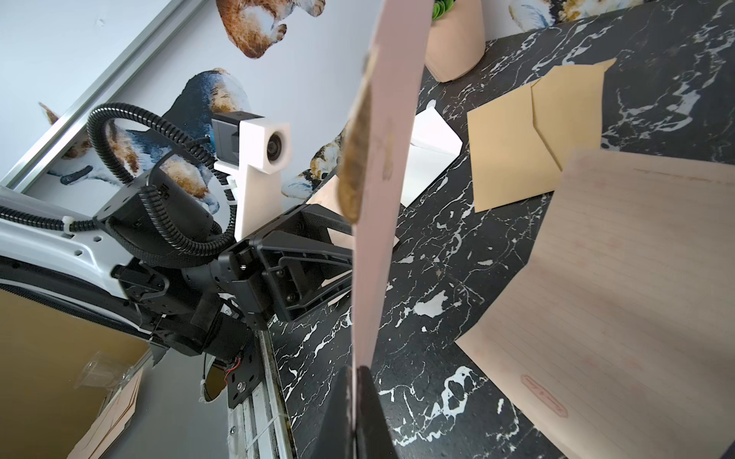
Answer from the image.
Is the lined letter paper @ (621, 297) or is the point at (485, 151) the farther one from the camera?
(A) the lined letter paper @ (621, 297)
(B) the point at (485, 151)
(B)
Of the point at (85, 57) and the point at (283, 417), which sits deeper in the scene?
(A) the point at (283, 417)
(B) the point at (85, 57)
(B)
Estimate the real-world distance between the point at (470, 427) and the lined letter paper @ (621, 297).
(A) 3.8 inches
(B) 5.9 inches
(B)
